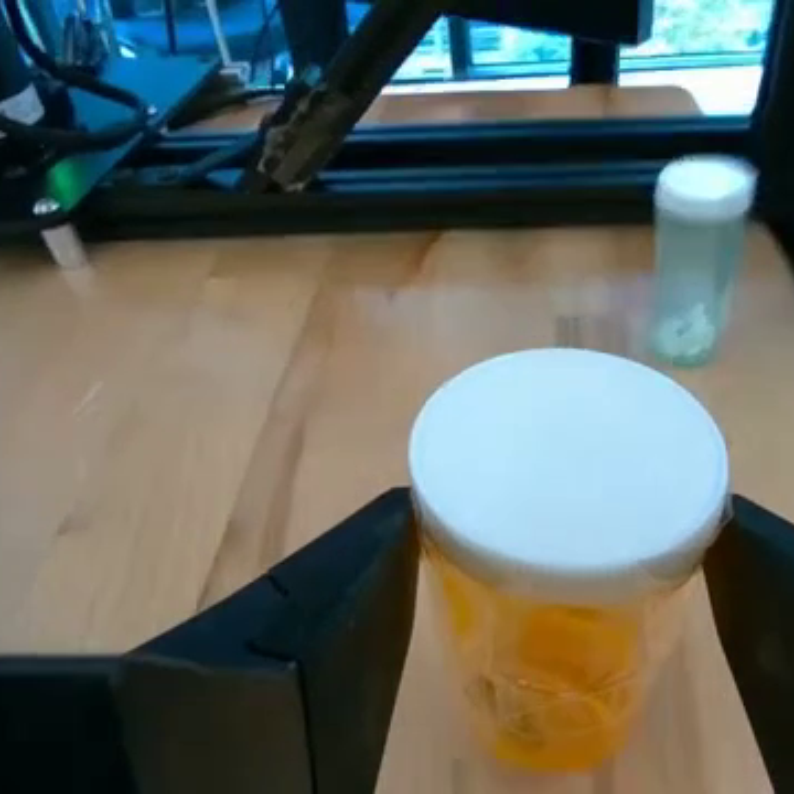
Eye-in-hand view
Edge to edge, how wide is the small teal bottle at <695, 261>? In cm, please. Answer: 2.5 cm
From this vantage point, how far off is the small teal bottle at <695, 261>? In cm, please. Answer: 21.6 cm
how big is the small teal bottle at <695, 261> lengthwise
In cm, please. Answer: 6.7 cm
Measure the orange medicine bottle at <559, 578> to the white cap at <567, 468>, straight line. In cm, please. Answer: 1.6 cm
